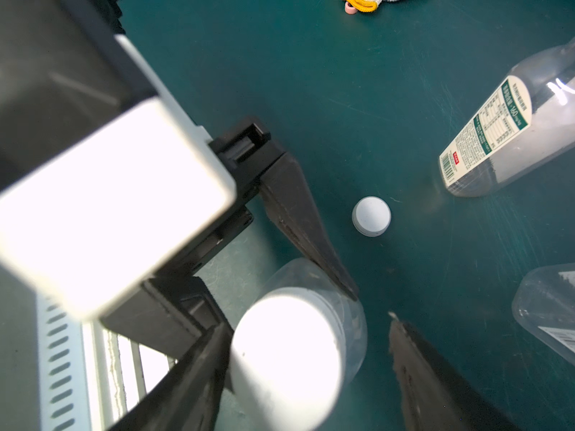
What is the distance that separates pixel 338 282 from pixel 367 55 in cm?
34.3

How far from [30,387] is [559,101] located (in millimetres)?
487

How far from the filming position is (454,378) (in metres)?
0.066

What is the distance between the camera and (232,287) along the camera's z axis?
0.260 m

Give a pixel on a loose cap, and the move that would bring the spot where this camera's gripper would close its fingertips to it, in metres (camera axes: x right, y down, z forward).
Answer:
(371,216), offset (0.085, -0.045, 0.162)

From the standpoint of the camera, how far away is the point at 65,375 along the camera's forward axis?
251 millimetres

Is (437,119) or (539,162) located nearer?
(539,162)

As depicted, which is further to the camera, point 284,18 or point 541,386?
point 284,18

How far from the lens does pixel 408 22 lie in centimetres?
35.2

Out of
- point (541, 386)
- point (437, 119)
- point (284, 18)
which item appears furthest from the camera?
point (284, 18)

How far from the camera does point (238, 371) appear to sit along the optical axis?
8.6 centimetres

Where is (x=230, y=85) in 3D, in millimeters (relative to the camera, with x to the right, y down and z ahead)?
(-78, -171, 338)

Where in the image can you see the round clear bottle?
(356, 336)

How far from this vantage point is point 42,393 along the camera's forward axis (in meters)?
0.248

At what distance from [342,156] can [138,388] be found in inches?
11.94

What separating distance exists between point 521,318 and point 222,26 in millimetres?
513

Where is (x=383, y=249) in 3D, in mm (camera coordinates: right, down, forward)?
(106, 34, 257)

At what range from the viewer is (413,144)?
0.953 ft

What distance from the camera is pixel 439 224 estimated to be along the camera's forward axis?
0.260 m
